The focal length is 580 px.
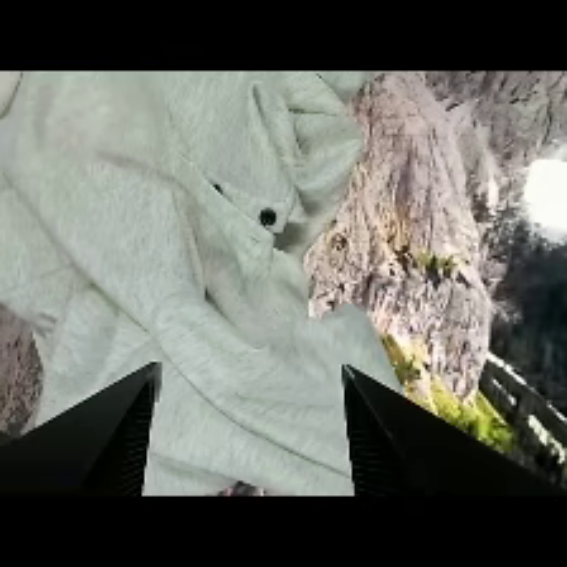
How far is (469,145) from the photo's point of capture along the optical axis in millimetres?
451

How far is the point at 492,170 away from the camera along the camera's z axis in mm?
440

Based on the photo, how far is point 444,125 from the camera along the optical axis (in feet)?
1.518

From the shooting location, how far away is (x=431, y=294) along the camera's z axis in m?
0.440

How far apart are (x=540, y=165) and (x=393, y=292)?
0.452 feet

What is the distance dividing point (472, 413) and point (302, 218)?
0.199m

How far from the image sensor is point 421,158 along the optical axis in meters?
0.466

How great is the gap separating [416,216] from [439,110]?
0.090m

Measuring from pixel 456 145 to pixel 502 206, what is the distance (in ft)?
0.205

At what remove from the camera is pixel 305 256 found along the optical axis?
0.491m

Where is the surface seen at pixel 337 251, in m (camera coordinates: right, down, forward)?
(0.076, -0.052, 0.479)

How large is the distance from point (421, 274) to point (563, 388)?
125mm

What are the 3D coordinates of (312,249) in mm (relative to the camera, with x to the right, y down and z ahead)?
(57, -55, 490)

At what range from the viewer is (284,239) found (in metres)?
0.485

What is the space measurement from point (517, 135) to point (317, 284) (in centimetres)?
18.6

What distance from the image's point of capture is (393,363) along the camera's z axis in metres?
0.441

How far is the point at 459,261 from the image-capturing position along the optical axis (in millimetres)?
437

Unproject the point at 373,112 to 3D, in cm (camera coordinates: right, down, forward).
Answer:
(10.8, -17.1, 49.1)
